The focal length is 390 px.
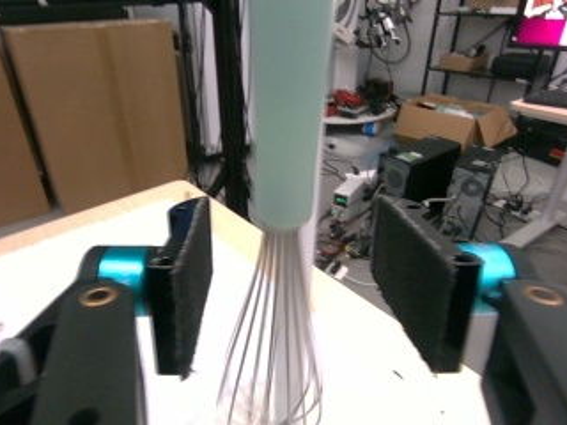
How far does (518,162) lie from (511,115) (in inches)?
13.98

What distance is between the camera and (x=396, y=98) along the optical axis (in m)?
3.375

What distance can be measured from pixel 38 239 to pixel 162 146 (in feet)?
5.337

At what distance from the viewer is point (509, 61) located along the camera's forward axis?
259.1 centimetres

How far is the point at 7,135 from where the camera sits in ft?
5.803

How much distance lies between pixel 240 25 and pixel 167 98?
2.785 ft

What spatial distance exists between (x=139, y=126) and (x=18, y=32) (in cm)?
68.7

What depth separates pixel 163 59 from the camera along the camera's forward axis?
2.031 m

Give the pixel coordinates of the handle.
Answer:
(286, 114)

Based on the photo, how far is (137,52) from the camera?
1.924m

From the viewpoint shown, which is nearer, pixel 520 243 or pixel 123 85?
pixel 520 243

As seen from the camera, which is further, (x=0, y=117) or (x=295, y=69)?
(x=0, y=117)

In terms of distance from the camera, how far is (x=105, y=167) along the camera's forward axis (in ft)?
6.708

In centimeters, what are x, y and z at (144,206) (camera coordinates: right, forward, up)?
(-29.1, 78.4, 1.3)

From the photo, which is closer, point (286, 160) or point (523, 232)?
point (286, 160)

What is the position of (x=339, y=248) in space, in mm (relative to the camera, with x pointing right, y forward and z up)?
(254, 1811, -168)

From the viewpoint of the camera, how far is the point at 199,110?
1.487 metres

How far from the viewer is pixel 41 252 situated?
61.9 cm
